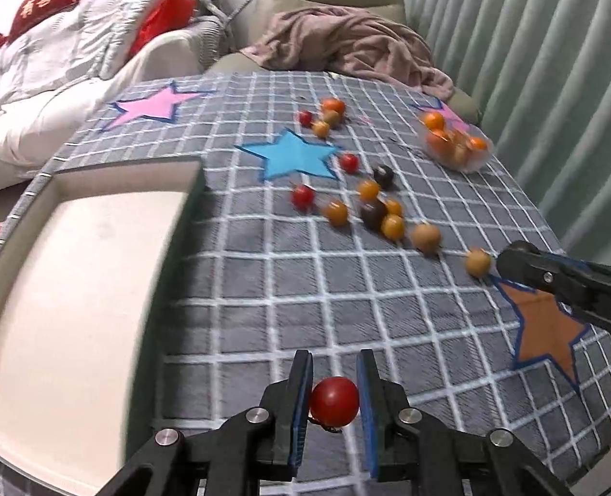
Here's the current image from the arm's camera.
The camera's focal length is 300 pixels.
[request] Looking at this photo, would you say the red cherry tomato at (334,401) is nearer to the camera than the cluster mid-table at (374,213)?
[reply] yes
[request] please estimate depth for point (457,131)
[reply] 35.7cm
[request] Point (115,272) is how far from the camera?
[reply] 20.9cm
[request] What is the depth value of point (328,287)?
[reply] 22.3cm
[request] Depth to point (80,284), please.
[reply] 19.7cm
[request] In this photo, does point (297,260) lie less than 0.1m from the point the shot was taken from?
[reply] no
